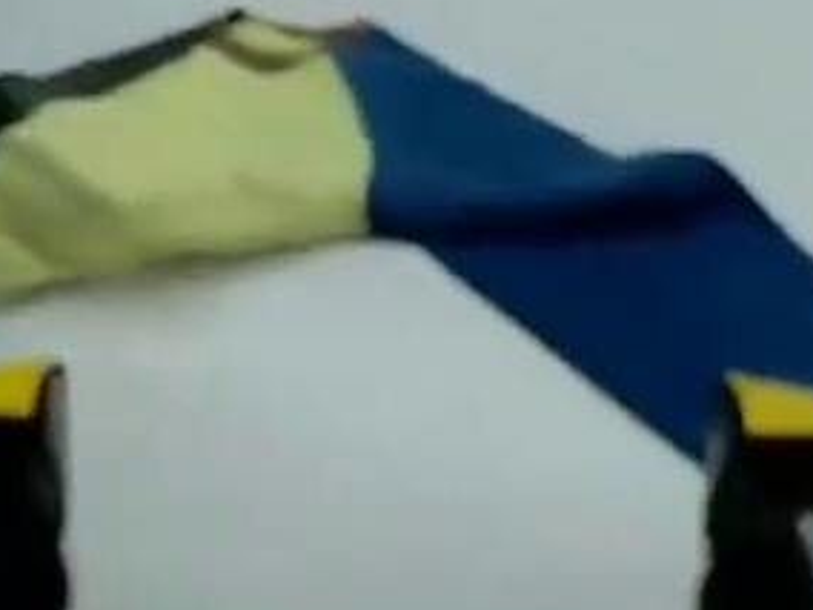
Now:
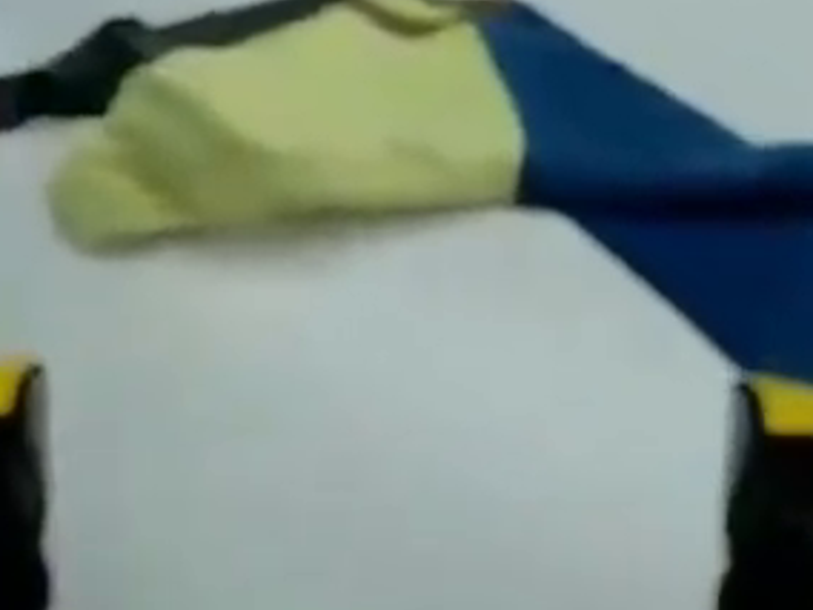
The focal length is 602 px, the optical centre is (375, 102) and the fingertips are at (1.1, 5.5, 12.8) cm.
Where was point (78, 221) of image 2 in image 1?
out of view
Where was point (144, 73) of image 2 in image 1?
[10, 133]
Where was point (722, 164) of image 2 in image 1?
[581, 179]
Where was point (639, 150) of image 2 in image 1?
[495, 171]
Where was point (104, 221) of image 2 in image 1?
out of view
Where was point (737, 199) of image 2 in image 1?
[598, 213]
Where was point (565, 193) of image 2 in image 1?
[415, 221]
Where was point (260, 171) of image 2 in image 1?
[120, 222]
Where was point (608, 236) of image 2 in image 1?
[459, 262]
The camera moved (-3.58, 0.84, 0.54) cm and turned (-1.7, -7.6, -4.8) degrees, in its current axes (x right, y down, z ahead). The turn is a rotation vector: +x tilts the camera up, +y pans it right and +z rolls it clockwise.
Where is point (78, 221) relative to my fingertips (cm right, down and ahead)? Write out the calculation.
Same point in image 1: out of view, so can't triangulate
Depth ≈ 30.7 cm
Right of the camera ≈ -16.8 cm
Down from the camera ≈ 6.7 cm
From the fingertips = (right, down, depth) − fingertips = (-16.8, 6.7, 30.7) − (1.1, 5.5, 12.8) = (-17.9, 1.2, 17.9) cm
Between the fingers? no
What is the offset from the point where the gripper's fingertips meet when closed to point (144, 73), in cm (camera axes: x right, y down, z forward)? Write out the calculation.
Same point in image 1: (10, 133)
Lens distortion: too large to triangulate
Depth ≈ 29.6 cm
Right of the camera ≈ -12.0 cm
Down from the camera ≈ -1.6 cm
From the fingertips = (right, down, depth) − fingertips = (-12.0, -1.6, 29.6) − (1.1, 5.5, 12.8) = (-13.1, -7.1, 16.8) cm
Between the fingers? no
